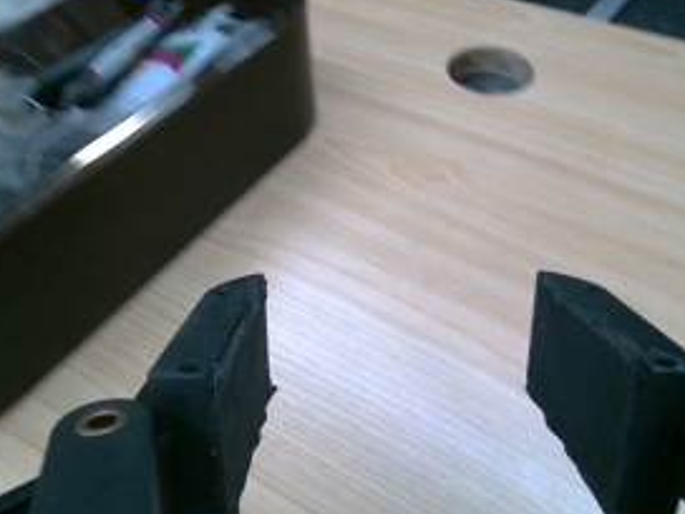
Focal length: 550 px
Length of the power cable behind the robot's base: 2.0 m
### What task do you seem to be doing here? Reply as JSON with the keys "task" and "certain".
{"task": "possibly moving items into or out of the dark container on the table", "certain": false}

### How much farther from the camera is the surface at column 328, row 220 than the surface at column 46, row 399?
5.0 cm

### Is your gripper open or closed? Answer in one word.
Open

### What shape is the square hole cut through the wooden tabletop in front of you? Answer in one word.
Round

### Which has more distance from the camera: the tray near column 112, row 225 or the surface at column 200, row 384?
the tray near column 112, row 225

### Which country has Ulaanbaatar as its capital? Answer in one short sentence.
Ulaanbaatar is the capital of Mongolia.

### Please compare the surface at column 457, row 374 and the surface at column 368, row 248 and say which is nearer to the camera.
the surface at column 457, row 374

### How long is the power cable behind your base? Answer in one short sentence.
The power cable is 2.0 m long.

